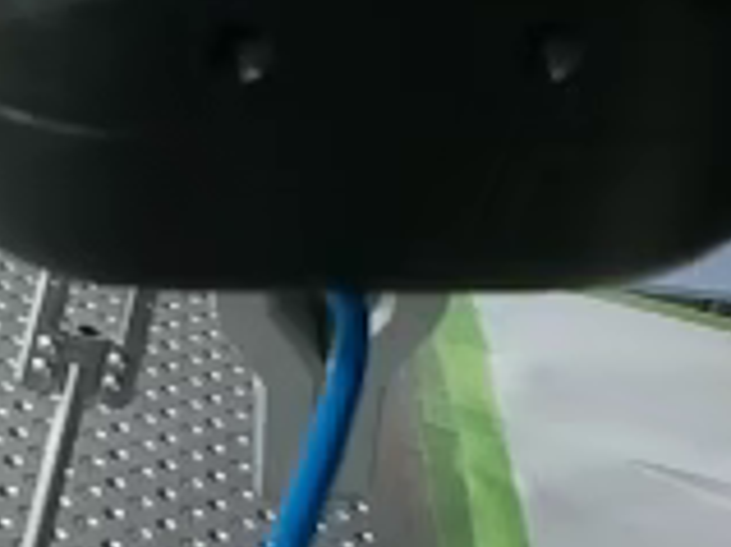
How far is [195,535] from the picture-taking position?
19.95 inches

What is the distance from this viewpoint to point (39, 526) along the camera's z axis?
0.390 metres

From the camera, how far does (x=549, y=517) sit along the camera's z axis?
1.997 feet

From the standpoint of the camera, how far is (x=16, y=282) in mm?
638

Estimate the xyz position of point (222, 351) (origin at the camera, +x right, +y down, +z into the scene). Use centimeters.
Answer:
(-6.6, 3.6, 64.3)

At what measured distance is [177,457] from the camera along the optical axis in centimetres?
55.0

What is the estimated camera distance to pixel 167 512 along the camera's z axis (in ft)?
1.685

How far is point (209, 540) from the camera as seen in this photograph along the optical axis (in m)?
0.508

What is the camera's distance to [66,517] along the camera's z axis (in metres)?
0.491

